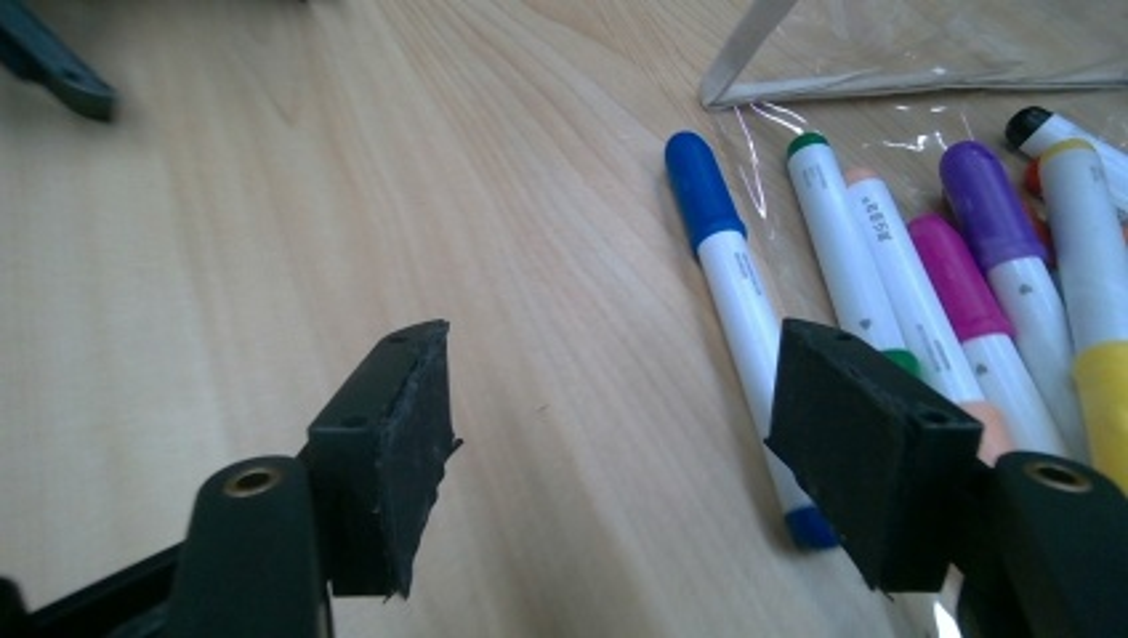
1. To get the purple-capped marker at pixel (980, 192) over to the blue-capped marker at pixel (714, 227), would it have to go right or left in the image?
left
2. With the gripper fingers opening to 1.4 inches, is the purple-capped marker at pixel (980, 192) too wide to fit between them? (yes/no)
no
